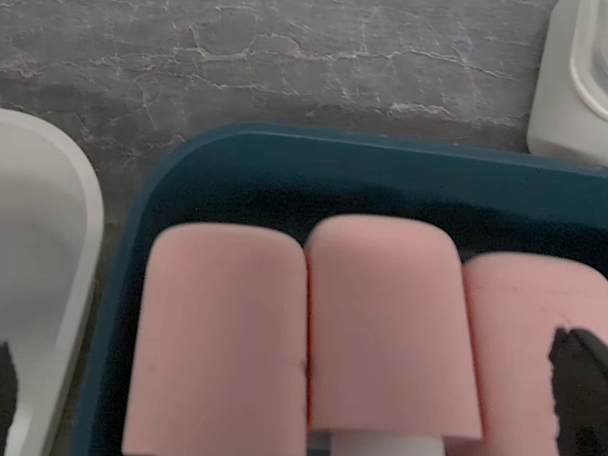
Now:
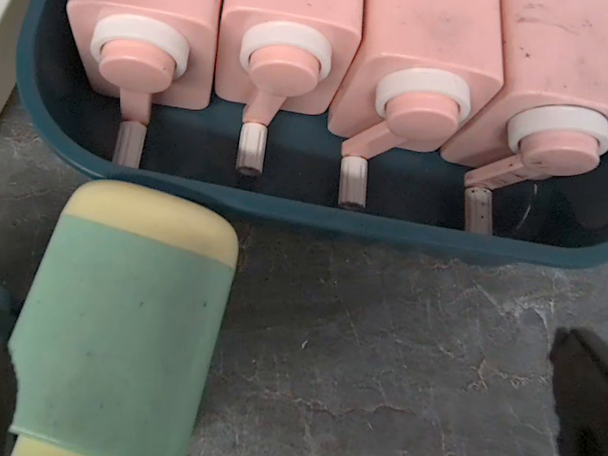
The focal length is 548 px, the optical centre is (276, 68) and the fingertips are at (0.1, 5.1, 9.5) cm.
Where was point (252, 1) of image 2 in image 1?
[351, 414]
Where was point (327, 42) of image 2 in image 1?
[441, 447]
